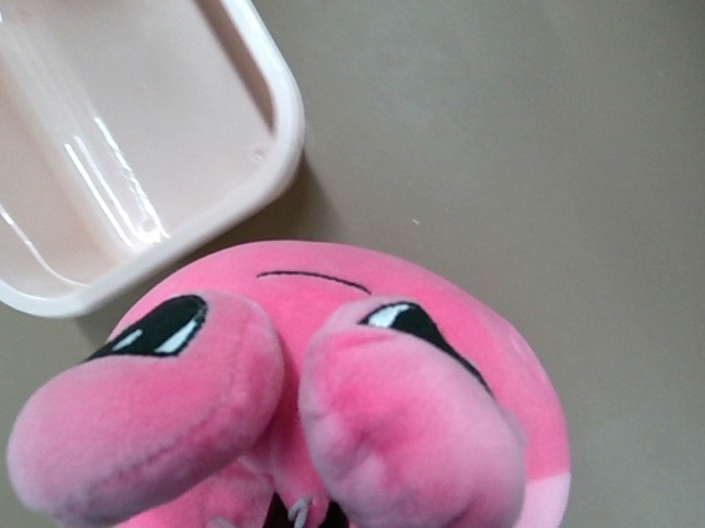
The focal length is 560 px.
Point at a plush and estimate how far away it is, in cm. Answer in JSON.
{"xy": [315, 372], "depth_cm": 15.0}
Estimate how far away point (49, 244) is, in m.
0.443
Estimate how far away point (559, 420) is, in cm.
21.3
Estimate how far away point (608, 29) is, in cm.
43.2
